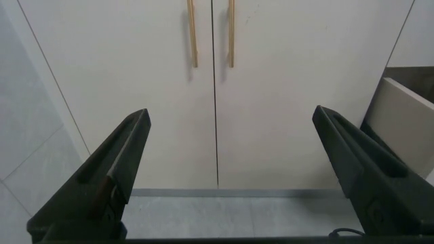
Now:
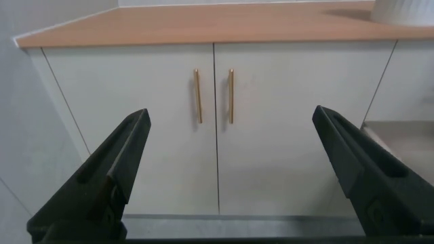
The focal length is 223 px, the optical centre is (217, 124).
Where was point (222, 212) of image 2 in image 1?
[221, 186]
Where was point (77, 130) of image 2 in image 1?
[56, 82]
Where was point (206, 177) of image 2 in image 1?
[203, 143]
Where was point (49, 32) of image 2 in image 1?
out of view
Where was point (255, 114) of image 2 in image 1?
[259, 59]
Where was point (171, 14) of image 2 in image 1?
out of view
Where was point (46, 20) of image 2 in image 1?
out of view
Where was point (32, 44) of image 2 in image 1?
out of view
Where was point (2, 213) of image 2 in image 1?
out of view
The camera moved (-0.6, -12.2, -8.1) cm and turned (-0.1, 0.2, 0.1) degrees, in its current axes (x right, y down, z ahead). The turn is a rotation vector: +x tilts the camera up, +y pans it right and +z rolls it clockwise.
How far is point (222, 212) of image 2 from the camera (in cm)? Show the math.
In image 1: (221, 186)
Lens distortion: small
Corrected for the turn = (221, 186) rotated by (0.1, -0.2, -0.1) degrees = (220, 186)
Disparity in y = 186 - 212 = -26 px
Pixels from centre = 186 - 124 = 62 px
Depth = (focal length · move down - pixels from centre · move ahead) / disparity = (223 · (-12.2) - 62 · (-8.1)) / (-26) = (-2720.6 - (-502.2)) / (-26) = -2218.4 / (-26) = 85.3 cm
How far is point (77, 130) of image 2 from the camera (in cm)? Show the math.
In image 1: (56, 82)
Lens distortion: small
Corrected for the turn = (56, 82) rotated by (0.1, -0.2, -0.1) degrees = (55, 82)
Disparity in y = 82 - 130 = -48 px
Pixels from centre = 82 - 124 = -42 px
Depth = (focal length · move down - pixels from centre · move ahead) / disparity = (223 · (-12.2) - (-42) · (-8.1)) / (-48) = (-2720.6 - 340.2) / (-48) = -3060.8 / (-48) = 63.8 cm
